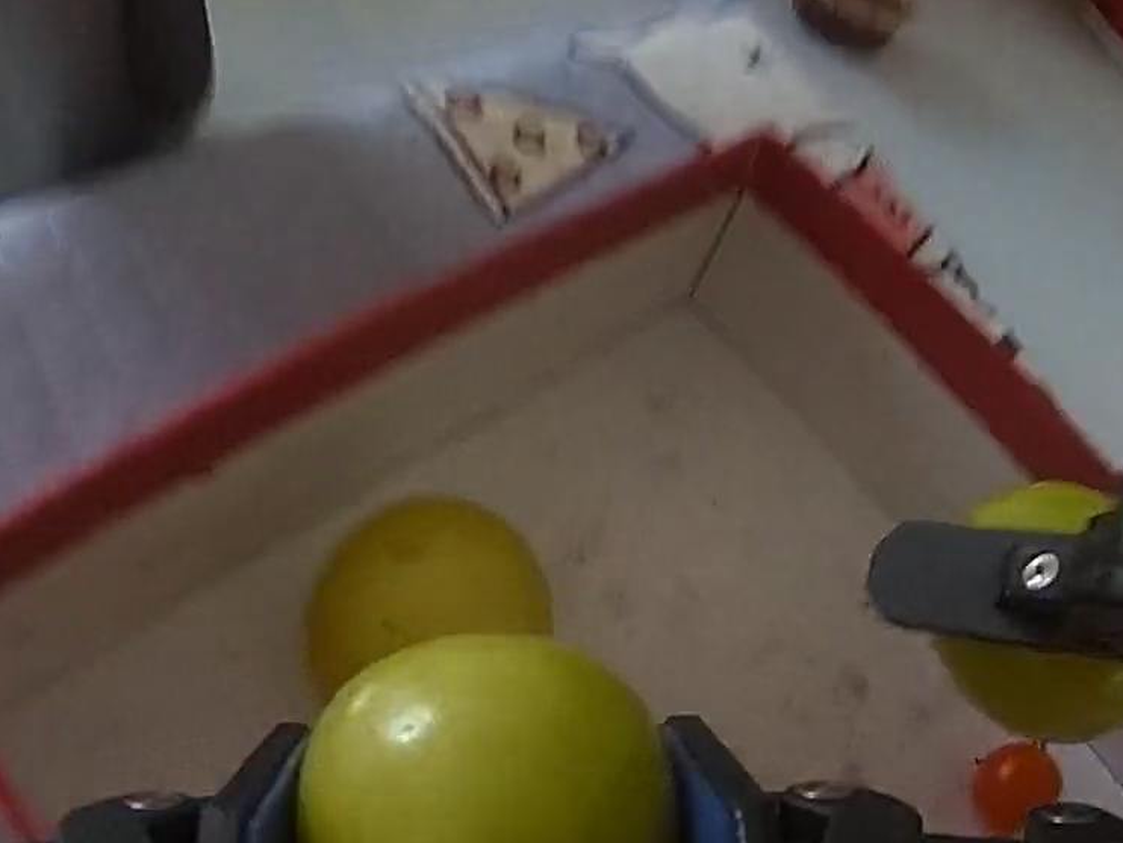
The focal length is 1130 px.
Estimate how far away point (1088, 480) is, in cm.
23.2
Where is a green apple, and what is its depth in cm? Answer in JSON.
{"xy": [485, 799], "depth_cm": 11.2}
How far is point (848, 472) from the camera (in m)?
0.293
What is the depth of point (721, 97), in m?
0.333
